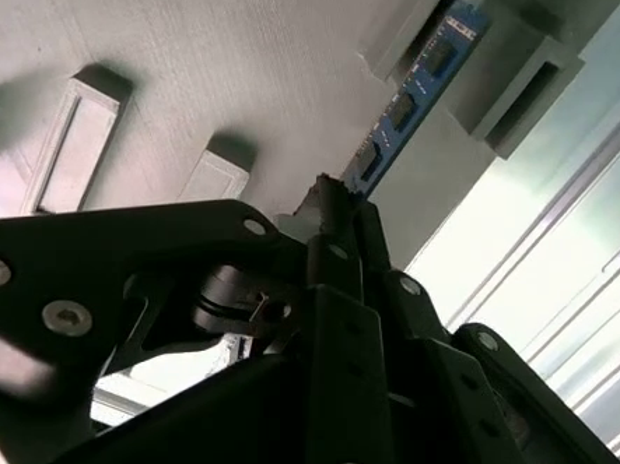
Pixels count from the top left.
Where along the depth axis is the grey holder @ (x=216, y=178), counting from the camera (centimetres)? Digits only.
19.1
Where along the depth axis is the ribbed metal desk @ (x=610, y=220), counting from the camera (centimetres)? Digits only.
21.7
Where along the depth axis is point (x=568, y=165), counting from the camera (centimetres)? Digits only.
20.6
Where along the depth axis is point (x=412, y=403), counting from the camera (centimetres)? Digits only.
9.6
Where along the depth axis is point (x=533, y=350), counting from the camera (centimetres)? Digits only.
24.9
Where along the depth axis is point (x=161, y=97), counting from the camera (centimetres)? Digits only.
18.8
